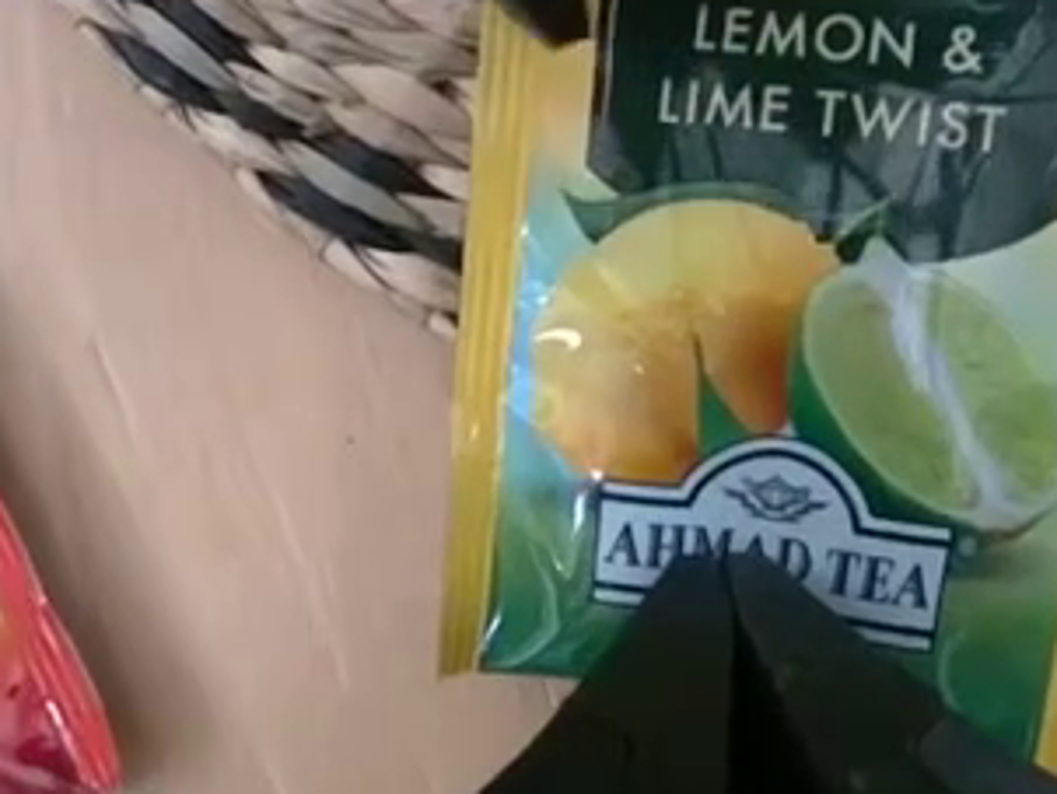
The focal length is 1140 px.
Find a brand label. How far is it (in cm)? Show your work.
Pixel: (719, 529)
Endpoints: (590, 505), (946, 560)
Span in pixels = √((946 - 590)² + (560 - 505)²) = 360 px
Real span ≈ 3.3 cm
Depth = focal length · real span / span in pixels = 1140 · 3.3 / 360 = 10.4 cm
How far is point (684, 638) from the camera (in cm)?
8.6
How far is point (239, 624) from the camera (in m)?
0.120
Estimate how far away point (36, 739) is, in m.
0.114
